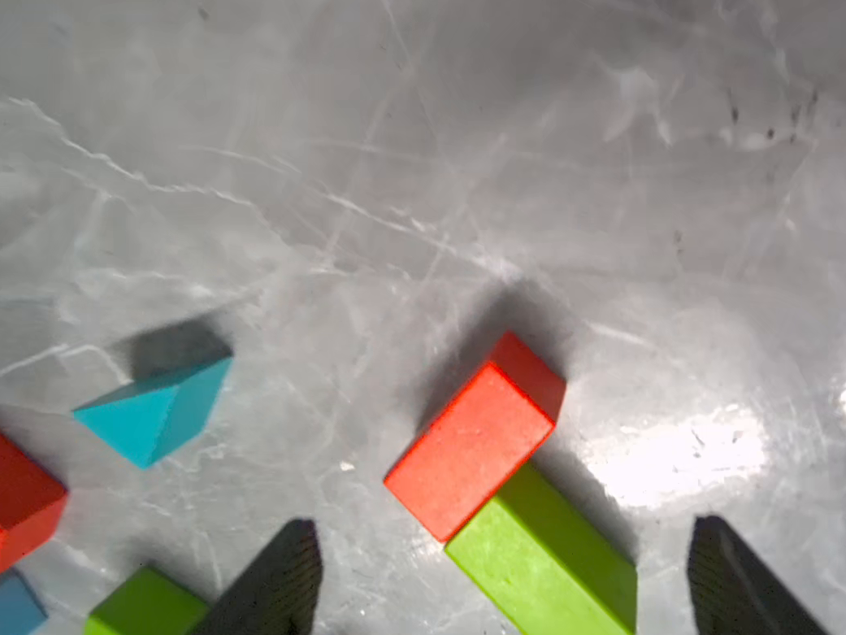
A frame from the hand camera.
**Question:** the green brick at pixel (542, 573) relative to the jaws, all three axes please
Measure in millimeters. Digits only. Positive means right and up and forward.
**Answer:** (20, -86, 54)

